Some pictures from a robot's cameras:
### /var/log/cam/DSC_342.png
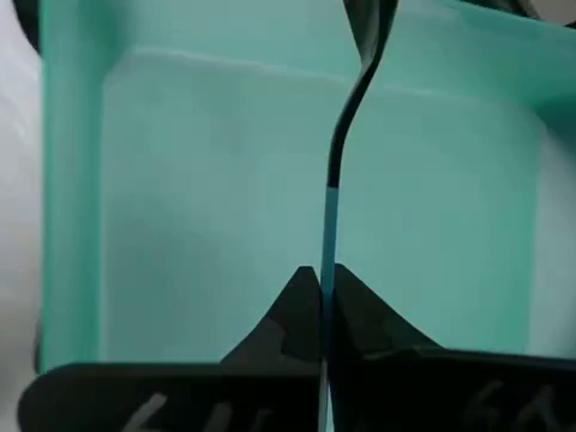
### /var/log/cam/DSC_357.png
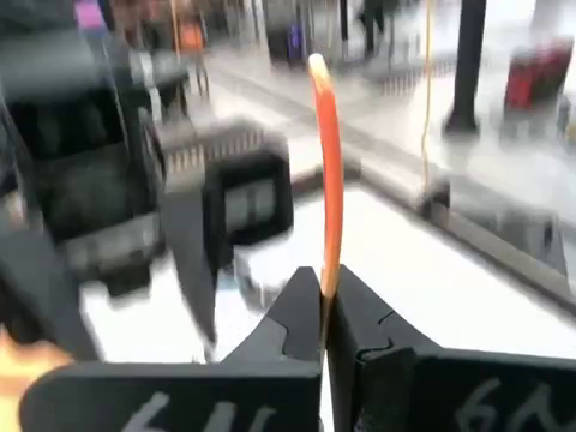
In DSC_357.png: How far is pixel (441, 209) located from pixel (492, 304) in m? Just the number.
0.182

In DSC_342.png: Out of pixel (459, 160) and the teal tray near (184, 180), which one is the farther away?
pixel (459, 160)

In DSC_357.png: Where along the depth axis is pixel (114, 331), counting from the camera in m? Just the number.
0.470

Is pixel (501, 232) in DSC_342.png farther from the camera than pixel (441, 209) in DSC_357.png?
no

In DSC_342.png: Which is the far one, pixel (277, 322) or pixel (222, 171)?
pixel (222, 171)

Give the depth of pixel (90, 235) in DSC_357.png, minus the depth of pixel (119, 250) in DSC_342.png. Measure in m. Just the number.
0.028

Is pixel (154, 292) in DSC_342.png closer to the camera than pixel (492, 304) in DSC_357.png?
yes

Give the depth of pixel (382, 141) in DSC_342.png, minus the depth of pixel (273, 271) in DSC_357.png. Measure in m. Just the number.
-0.333

